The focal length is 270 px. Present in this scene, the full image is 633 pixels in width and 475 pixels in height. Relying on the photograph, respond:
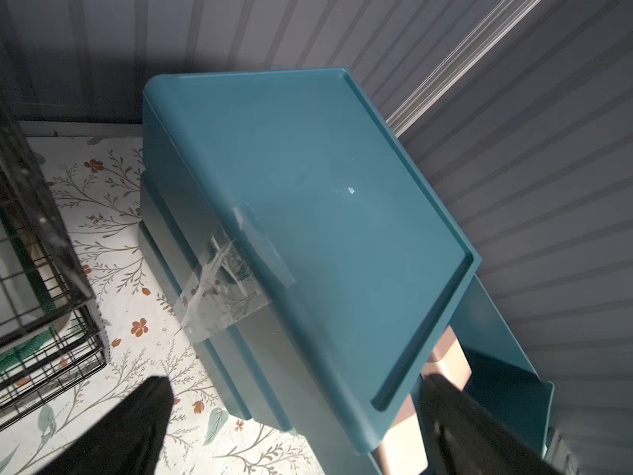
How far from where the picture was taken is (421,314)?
0.174m

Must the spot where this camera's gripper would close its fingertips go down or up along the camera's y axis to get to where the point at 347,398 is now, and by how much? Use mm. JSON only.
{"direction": "down", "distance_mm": 18}

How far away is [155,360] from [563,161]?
697mm

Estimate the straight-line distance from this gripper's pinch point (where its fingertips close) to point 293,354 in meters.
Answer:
0.036

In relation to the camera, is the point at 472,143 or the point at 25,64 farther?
the point at 472,143

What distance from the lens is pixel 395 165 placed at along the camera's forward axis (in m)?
0.229

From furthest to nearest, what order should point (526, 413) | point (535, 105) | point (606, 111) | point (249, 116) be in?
point (535, 105) → point (606, 111) → point (526, 413) → point (249, 116)

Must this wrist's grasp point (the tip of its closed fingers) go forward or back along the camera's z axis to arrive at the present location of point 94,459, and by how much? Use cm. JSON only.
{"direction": "back", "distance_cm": 3.9}

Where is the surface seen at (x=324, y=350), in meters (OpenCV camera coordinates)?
(0.003, 0.050, 0.126)

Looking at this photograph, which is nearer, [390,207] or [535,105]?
[390,207]

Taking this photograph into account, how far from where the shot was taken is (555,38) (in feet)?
1.631

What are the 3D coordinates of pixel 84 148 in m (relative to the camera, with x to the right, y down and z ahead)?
(-0.285, -0.102, 0.300)

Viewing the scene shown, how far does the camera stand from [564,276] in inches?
21.23

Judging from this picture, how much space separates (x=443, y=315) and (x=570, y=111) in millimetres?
533

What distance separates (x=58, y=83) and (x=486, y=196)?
74.6 centimetres

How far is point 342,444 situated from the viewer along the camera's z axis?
0.429 feet

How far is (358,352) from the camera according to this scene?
0.449ft

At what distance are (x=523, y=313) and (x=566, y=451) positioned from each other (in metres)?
0.259

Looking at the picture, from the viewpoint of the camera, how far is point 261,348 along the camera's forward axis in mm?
155

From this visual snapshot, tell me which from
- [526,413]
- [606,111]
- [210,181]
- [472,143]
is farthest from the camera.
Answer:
[472,143]

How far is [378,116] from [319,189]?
0.115 m

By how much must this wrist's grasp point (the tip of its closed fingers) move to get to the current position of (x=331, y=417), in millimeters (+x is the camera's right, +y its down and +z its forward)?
(16, 29, 32)

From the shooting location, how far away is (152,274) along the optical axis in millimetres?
289

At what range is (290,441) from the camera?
0.992ft

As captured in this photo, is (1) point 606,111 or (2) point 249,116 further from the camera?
(1) point 606,111

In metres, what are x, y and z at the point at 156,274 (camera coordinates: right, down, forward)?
(-0.179, 0.039, 0.280)

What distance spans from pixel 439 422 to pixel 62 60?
0.432m
